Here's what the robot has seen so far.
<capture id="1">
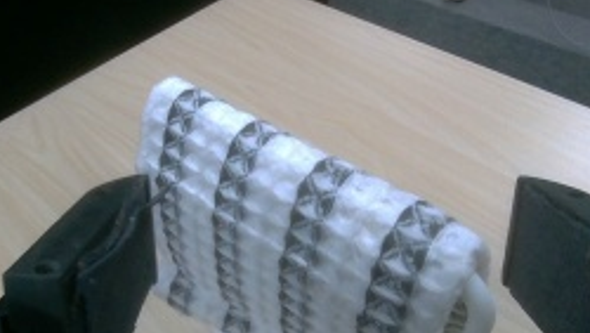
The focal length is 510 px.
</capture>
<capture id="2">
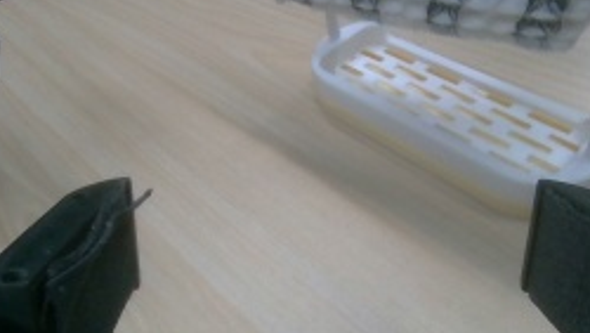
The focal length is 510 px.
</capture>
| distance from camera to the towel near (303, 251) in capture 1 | 17.4 cm. |
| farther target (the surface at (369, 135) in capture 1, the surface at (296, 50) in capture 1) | The surface at (296, 50) in capture 1. |
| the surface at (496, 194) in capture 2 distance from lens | 23.1 cm. |
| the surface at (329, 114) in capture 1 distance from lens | 48.6 cm. |
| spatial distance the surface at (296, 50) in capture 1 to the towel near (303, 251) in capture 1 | 42.1 cm. |
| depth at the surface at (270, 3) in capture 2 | 39.9 cm. |
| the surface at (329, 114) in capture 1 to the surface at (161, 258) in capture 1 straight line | 26.6 cm. |
